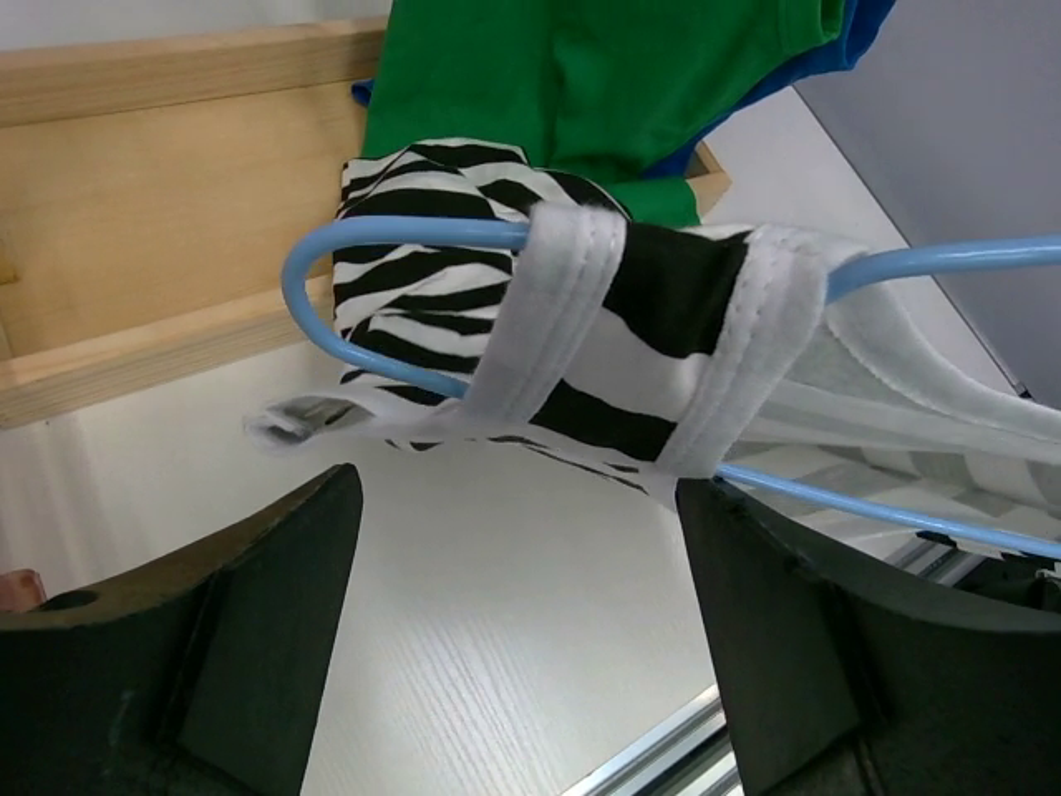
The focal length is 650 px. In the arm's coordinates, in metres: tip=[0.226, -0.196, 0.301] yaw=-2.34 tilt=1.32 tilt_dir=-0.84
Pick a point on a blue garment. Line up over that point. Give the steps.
Blue garment: at (823, 58)
Spot straight below the gripper: (524, 487)
Gap right in the picture ≈ 0.219 m
Gap up in the picture ≈ 0.336 m
Picture right, in the arm's axes = (cos(yaw), sin(yaw)) = (cos(-2.34), sin(-2.34)) = (-0.696, -0.718)
Picture up, in the arm's axes = (-sin(yaw), cos(yaw)) = (0.718, -0.696)
Move = gap right × picture right + gap up × picture up = 0.219 × (-0.696, -0.718) + 0.336 × (0.718, -0.696) = (0.089, -0.391) m
New position = tip + move = (0.226, -0.196) + (0.089, -0.391) = (0.315, -0.587) m
Distance to move = √(0.089² + (-0.391)²) = 0.401 m
Lined up to begin with (within 0.02 m)? 0.401 ≥ 0.02, so no
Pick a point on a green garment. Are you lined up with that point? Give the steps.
Green garment: at (599, 87)
Spot straight below the gripper: (524, 487)
Gap right in the picture ≈ 0.101 m
Gap up in the picture ≈ 0.373 m
Picture right, in the arm's axes = (cos(yaw), sin(yaw)) = (cos(-2.34), sin(-2.34)) = (-0.696, -0.718)
Picture up, in the arm's axes = (-sin(yaw), cos(yaw)) = (0.718, -0.696)
Move = gap right × picture right + gap up × picture up = 0.101 × (-0.696, -0.718) + 0.373 × (0.718, -0.696) = (0.198, -0.332) m
New position = tip + move = (0.226, -0.196) + (0.198, -0.332) = (0.424, -0.528) m
Distance to move = √(0.198² + (-0.332)²) = 0.387 m
Lined up (within 0.02 m)? 0.387 ≥ 0.02, so no
